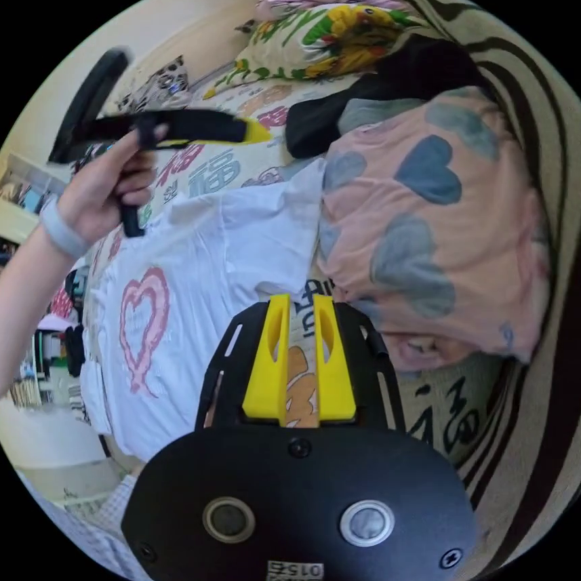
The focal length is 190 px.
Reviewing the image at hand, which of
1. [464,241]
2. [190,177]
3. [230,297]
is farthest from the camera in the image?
[190,177]

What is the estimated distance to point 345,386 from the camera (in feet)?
0.209

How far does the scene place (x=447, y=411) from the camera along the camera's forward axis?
0.468ft

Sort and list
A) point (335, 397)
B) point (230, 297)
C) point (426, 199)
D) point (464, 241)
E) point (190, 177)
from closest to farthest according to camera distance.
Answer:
point (335, 397), point (464, 241), point (426, 199), point (230, 297), point (190, 177)

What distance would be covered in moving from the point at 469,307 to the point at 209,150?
59.1 centimetres

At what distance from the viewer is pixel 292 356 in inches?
8.59

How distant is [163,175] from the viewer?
479 millimetres

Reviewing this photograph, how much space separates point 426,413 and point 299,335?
0.178 m

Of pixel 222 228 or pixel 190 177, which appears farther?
pixel 190 177

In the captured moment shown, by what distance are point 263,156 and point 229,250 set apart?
20.3 cm

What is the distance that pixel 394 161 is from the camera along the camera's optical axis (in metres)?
0.135

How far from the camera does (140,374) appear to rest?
1.050 ft

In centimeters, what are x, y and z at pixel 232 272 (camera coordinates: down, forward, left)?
(-2.7, 27.4, 8.6)

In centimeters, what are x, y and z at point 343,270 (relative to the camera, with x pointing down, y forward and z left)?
(-1.8, 16.9, -4.8)

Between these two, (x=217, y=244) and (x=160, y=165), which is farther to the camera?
(x=160, y=165)

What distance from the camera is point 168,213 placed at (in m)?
0.389

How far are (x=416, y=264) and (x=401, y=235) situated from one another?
0.98 inches

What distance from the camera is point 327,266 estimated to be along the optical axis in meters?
0.192

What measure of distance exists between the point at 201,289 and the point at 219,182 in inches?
8.81

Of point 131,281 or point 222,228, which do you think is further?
point 131,281

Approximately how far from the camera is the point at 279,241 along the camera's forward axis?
0.258 meters

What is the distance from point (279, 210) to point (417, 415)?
322mm

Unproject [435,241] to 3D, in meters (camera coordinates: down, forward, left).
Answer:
(-0.034, 0.101, -0.095)
